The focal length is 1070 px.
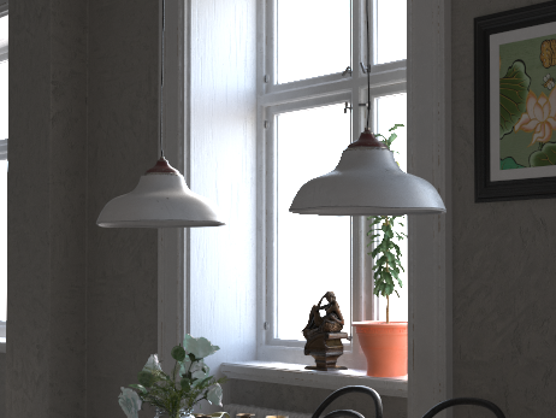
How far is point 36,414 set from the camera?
17.8 feet

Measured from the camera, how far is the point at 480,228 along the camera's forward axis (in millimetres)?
3477

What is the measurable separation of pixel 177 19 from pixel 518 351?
2.35 meters

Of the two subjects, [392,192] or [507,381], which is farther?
[507,381]

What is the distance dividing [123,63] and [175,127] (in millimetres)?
606

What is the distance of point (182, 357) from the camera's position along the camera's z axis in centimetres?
293

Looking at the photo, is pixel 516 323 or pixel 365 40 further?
pixel 365 40

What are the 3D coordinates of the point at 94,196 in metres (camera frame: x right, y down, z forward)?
(-0.90, -0.06, 5.46)

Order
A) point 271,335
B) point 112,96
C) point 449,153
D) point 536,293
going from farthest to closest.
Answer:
point 112,96 → point 271,335 → point 449,153 → point 536,293

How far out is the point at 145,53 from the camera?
5.14 m

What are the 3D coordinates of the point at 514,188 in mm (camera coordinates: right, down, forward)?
(754, -66, 3350)

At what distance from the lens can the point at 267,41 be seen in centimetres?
506

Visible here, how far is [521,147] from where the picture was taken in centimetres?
335

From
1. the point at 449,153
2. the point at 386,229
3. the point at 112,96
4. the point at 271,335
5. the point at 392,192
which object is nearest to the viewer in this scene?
the point at 392,192

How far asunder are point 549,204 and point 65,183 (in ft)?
9.48

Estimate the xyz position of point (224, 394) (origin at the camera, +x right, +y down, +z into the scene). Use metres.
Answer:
(-0.24, 0.84, 4.86)

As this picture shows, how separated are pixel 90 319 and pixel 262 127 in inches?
52.5

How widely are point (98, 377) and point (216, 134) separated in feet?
4.58

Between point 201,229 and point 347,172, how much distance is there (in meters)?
2.43

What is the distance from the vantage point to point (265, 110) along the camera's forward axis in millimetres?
5041

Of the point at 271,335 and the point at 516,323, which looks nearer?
the point at 516,323

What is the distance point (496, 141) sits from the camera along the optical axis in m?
3.43

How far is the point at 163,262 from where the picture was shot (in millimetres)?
4902
